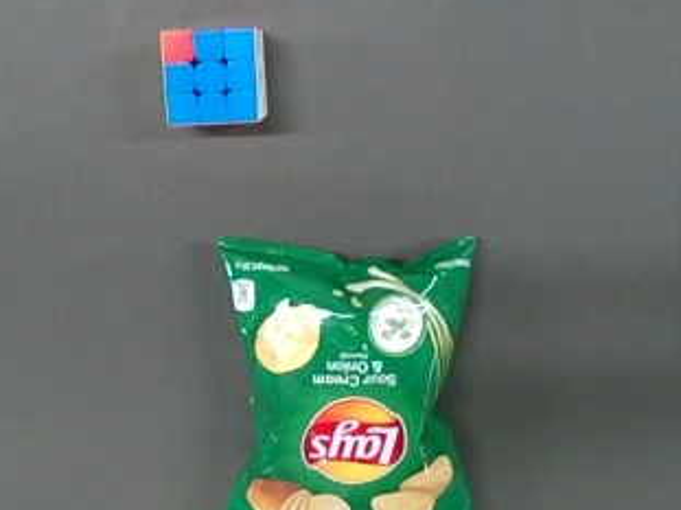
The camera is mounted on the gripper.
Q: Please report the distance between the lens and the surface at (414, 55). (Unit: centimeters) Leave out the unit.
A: 53.9
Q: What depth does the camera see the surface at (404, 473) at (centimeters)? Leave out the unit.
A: 55.2
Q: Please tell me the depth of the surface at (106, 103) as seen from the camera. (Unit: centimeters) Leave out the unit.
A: 54.0
